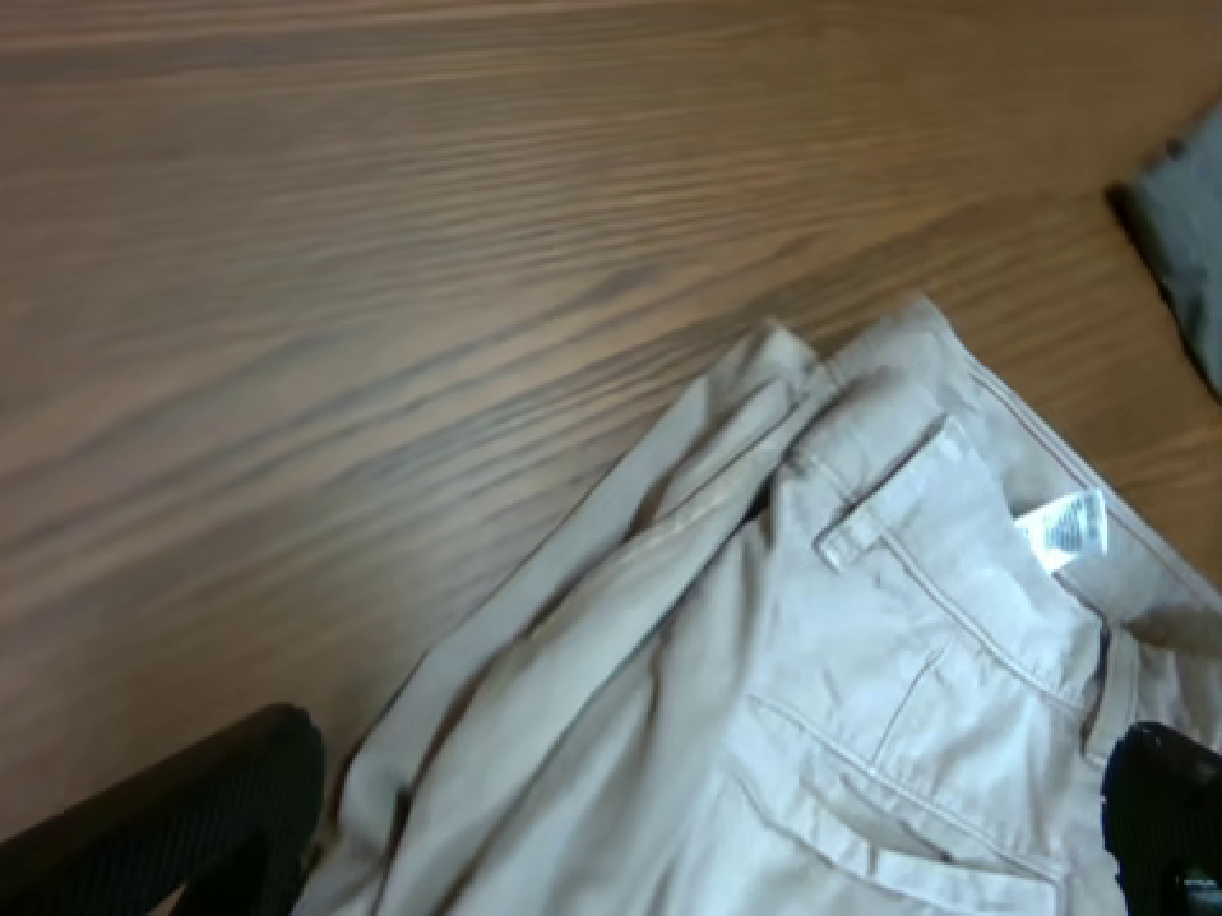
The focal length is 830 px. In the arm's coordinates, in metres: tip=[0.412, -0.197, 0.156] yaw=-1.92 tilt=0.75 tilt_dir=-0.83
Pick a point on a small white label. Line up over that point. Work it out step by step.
Small white label: at (1065, 524)
Where the gripper would land: (498, 672)
Gap right in the image ≈ 0.188 m
Gap up in the image ≈ 0.049 m
Image right, in the arm's axes = (cos(yaw), sin(yaw)) = (cos(-1.92), sin(-1.92)) = (-0.342, -0.940)
Image up, in the arm's axes = (-sin(yaw), cos(yaw)) = (0.940, -0.342)
Move = gap right × image right + gap up × image up = 0.188 × (-0.342, -0.940) + 0.049 × (0.940, -0.342) = (-0.018, -0.193) m
Goal = tip + move = (0.412, -0.197) + (-0.018, -0.193) = (0.394, -0.390) m
Distance to move = √((-0.018)² + (-0.193)²) = 0.194 m
Lined up to begin with (within 0.02 m)? 0.194 ≥ 0.02, so no
